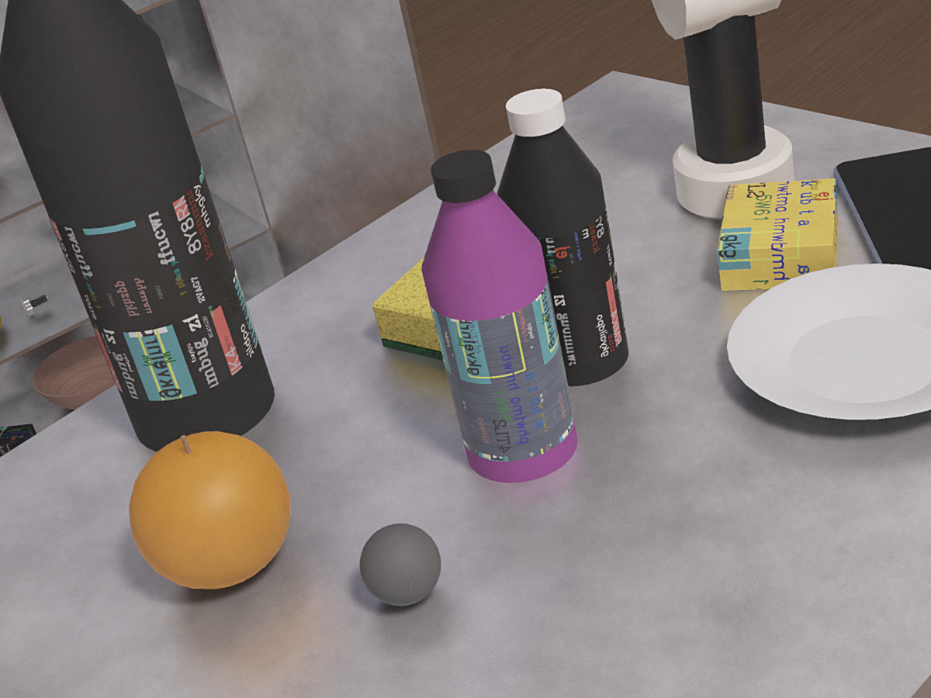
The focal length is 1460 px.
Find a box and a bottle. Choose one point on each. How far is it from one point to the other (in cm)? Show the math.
Box: at (776, 233), depth ≈ 87.8 cm
Bottle: at (567, 234), depth ≈ 78.6 cm
Offset across the image ≈ 13.3 cm
Depth offset = 87.8 − 78.6 = 9.2 cm
Straight-line distance = √(offset across the image² + depth offset²) = √(13.3² + 9.2²) = 16.2 cm
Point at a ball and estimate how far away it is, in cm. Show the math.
Pixel: (400, 564)
Edge pixels: (400, 523), (400, 605)
Size in pixels = 605 − 523 = 82 px
Physical size ≈ 3.9 cm
Depth = focal length × physical size ÷ size in pixels = 1460 × 3.9 ÷ 82 = 69.4 cm
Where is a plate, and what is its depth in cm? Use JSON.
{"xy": [840, 342], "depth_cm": 82.0}
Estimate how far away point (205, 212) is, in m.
0.808
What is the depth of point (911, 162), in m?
0.961
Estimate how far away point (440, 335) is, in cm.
74.6
